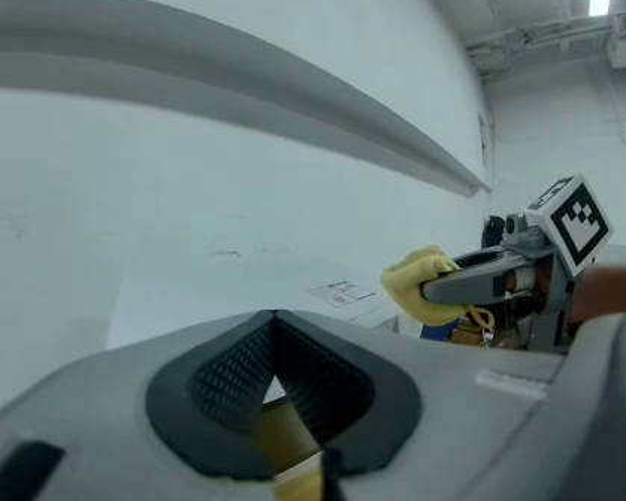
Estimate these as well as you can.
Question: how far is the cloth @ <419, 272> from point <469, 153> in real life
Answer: 187.7 cm

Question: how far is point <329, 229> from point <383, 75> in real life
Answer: 58.5 cm

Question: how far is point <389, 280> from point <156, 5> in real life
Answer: 59.6 cm

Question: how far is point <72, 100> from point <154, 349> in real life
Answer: 57.7 cm

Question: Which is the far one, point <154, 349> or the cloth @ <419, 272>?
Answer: the cloth @ <419, 272>

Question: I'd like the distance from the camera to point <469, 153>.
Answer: 153.5 cm

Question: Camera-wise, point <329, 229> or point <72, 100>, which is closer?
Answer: point <72, 100>

